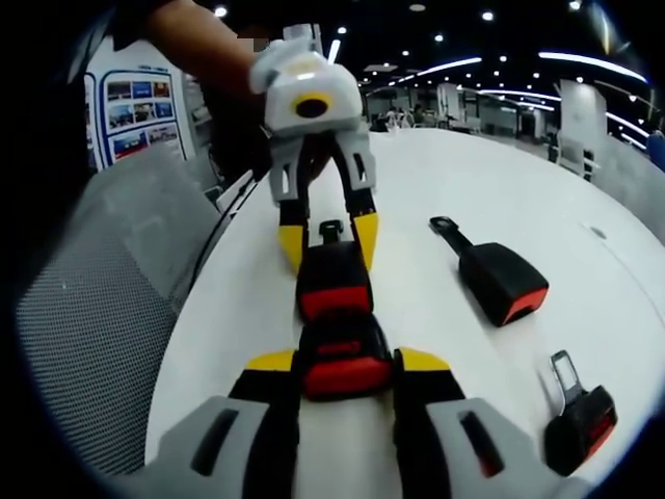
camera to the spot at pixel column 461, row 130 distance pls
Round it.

410 centimeters

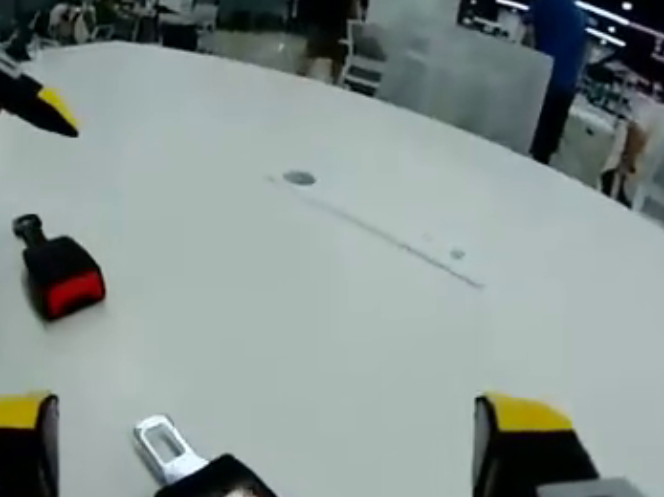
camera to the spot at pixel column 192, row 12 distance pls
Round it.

499 centimeters

